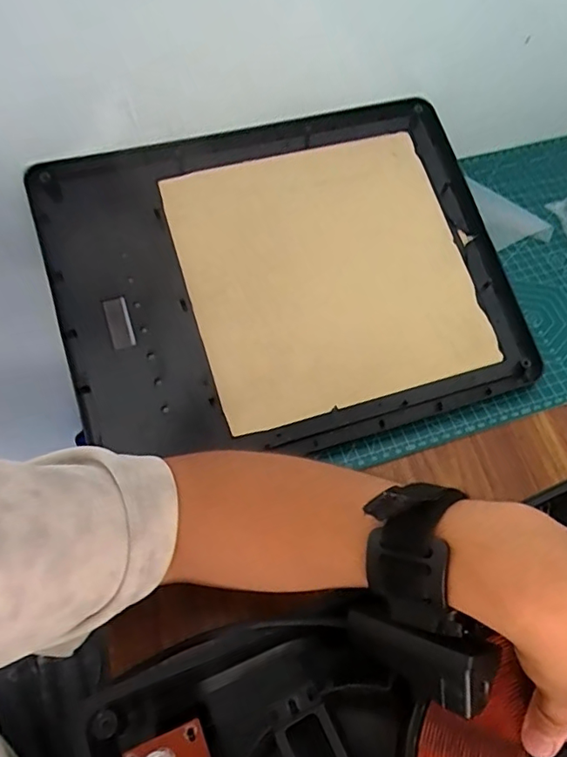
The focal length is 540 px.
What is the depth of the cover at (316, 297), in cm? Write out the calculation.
Opposite edges: (58, 326), (496, 248)
Real size ≈ 36.0 cm
Size in pixels = √((496 − 58)² + (326 − 248)²) = 445 px
Depth = focal length × real size / size in pixels = 540 × 36.0 / 445 = 43.7 cm
